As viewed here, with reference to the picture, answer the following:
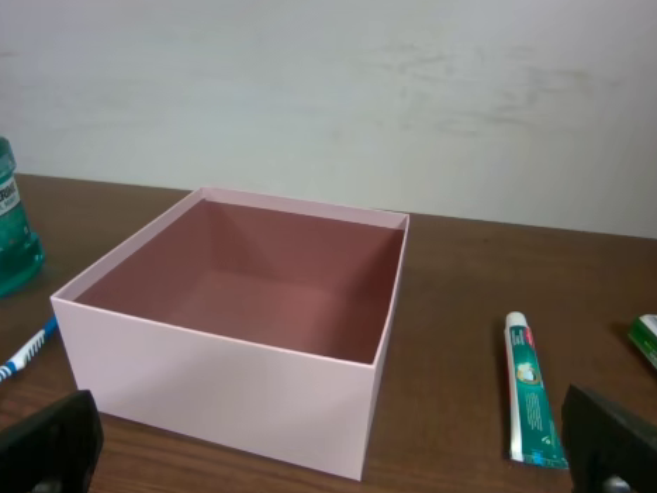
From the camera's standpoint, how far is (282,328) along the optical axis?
39.2 centimetres

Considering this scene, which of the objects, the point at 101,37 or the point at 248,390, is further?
the point at 101,37

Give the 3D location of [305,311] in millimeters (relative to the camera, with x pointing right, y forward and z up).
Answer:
(-21, 414, -59)

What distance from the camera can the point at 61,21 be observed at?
57.5 centimetres

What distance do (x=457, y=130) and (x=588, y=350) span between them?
300 mm

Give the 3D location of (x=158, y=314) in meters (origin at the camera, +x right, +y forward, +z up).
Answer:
(-0.141, 0.374, -0.057)

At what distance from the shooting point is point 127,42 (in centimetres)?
57.6

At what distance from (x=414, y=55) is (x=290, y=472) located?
0.462m

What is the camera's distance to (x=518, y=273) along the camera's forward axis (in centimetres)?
49.6

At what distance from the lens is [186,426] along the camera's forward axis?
0.936ft

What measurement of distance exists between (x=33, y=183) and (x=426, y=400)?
63.0cm

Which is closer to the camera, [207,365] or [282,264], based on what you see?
[207,365]

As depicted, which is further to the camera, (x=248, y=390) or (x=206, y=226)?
(x=206, y=226)

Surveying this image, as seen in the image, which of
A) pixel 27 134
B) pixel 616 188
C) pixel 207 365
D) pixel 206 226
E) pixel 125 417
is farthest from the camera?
pixel 27 134

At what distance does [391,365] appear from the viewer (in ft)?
1.183

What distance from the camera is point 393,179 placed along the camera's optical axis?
0.612 metres

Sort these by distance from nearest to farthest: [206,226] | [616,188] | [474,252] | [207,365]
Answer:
[207,365] → [206,226] → [474,252] → [616,188]

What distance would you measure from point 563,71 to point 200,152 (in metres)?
0.464

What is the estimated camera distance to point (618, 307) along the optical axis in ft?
1.471

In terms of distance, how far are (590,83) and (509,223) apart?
0.187m

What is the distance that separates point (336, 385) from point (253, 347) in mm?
47

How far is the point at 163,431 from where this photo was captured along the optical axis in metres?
0.294

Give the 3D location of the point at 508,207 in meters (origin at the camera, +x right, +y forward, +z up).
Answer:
(0.237, 0.606, 0.051)
